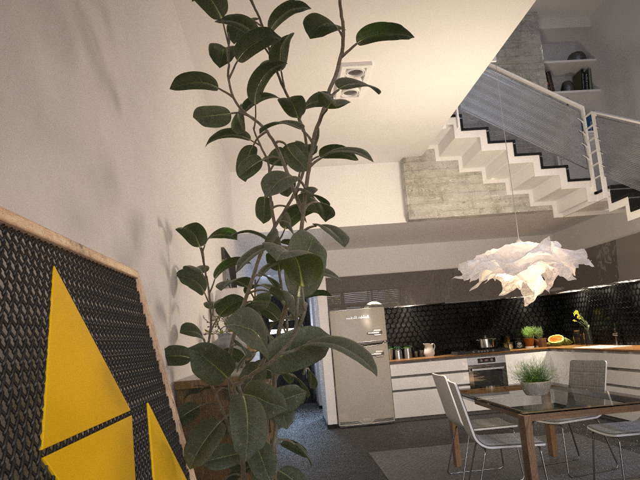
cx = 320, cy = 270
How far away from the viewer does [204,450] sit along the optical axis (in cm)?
167

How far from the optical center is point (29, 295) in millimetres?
1021

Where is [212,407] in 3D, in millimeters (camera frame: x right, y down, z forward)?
(-523, 666, 2684)

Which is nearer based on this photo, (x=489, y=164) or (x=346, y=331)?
(x=489, y=164)

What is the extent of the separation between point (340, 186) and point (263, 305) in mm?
5077

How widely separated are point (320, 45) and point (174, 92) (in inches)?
56.3

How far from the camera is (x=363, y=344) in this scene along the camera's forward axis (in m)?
8.23

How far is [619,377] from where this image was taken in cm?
666

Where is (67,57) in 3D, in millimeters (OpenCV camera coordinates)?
(-722, -609, 1579)

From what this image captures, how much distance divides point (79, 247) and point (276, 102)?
4151 mm

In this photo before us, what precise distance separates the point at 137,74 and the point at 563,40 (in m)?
7.56

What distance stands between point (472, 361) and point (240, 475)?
6.68 metres

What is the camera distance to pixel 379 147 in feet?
22.1

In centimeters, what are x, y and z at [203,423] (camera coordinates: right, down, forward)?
(-36, 48, 172)

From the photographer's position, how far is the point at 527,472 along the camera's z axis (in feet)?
12.0

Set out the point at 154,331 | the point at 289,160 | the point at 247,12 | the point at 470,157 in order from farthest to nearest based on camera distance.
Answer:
the point at 470,157 → the point at 247,12 → the point at 289,160 → the point at 154,331

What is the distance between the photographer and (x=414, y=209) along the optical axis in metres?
7.08

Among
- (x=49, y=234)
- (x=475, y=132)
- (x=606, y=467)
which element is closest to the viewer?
(x=49, y=234)

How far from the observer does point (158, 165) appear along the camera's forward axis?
2.72m

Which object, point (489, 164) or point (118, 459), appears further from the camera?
point (489, 164)

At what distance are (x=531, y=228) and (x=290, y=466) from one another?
7.51 m

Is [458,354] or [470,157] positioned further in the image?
[458,354]

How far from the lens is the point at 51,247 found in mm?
1210
